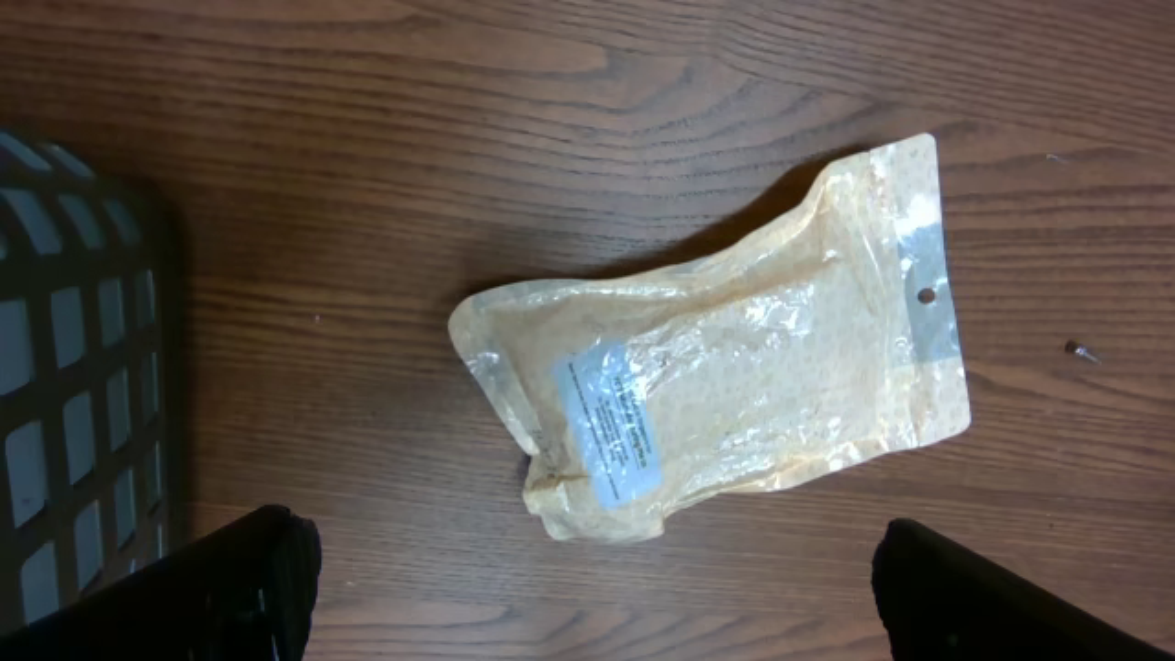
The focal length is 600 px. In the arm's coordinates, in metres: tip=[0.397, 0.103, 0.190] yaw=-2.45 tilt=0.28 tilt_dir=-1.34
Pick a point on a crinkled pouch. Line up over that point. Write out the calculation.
Crinkled pouch: at (737, 369)
Going straight down, the gripper lands at: (537, 330)
Gap right in the picture ≈ 0.090 m
Gap up in the picture ≈ -0.019 m
Picture right, in the arm's axes = (cos(yaw), sin(yaw)) = (cos(-2.45), sin(-2.45)) = (-0.770, -0.638)
Picture up, in the arm's axes = (-sin(yaw), cos(yaw)) = (0.638, -0.770)
Move = gap right × picture right + gap up × picture up = 0.090 × (-0.770, -0.638) + (-0.019) × (0.638, -0.770) = (-0.081, -0.043) m
Goal = tip + move = (0.397, 0.103) + (-0.081, -0.043) = (0.316, 0.060) m
Distance to move = √((-0.081)² + (-0.043)²) = 0.092 m
Lined up already (within 0.02 m)? 0.092 ≥ 0.02, so no
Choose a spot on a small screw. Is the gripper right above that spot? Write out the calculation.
Small screw: at (1074, 347)
Going straight down, the gripper lands at: (537, 330)
Gap right in the picture ≈ 0.297 m
Gap up in the picture ≈ -0.019 m
Picture right, in the arm's axes = (cos(yaw), sin(yaw)) = (cos(-2.45), sin(-2.45)) = (-0.770, -0.638)
Picture up, in the arm's axes = (-sin(yaw), cos(yaw)) = (0.638, -0.770)
Move = gap right × picture right + gap up × picture up = 0.297 × (-0.770, -0.638) + (-0.019) × (0.638, -0.770) = (-0.241, -0.175) m
Goal = tip + move = (0.397, 0.103) + (-0.241, -0.175) = (0.156, -0.072) m
Distance to move = √((-0.241)² + (-0.175)²) = 0.298 m
Lined up (within 0.02 m)? 0.298 ≥ 0.02, so no
